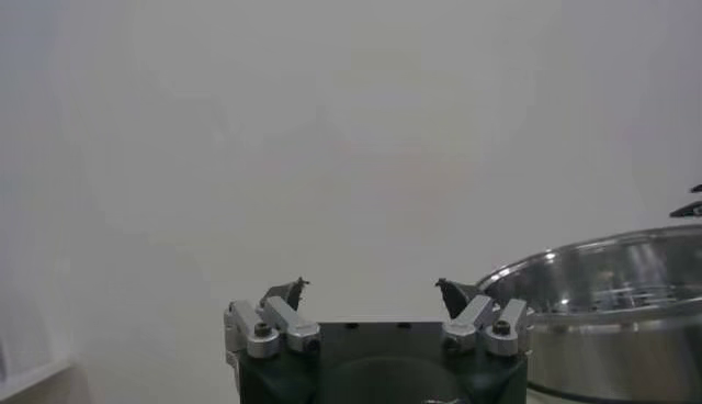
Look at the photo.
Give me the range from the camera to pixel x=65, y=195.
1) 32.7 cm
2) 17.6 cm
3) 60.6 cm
3)
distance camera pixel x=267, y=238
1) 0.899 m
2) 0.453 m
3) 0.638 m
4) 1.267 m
3)
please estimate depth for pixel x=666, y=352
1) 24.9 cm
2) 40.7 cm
1)
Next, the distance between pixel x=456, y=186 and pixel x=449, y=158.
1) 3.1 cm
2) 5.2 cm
2)
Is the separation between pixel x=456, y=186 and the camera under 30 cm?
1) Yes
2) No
2)
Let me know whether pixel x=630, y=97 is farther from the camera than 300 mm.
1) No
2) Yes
2)
